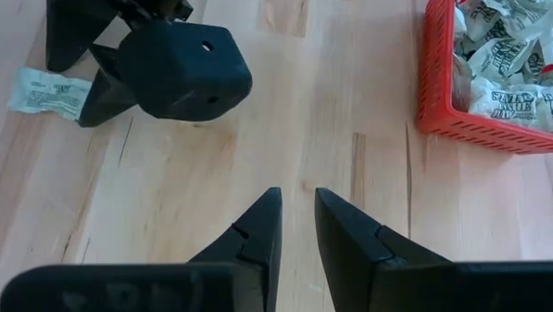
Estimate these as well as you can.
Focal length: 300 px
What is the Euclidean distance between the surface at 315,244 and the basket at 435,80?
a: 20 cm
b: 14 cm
b

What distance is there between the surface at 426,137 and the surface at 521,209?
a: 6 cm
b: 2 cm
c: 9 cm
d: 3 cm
c

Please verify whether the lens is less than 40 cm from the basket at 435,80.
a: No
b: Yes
b

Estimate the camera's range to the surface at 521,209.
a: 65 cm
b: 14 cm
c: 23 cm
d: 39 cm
c

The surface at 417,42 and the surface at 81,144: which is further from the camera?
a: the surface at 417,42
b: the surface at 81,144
a

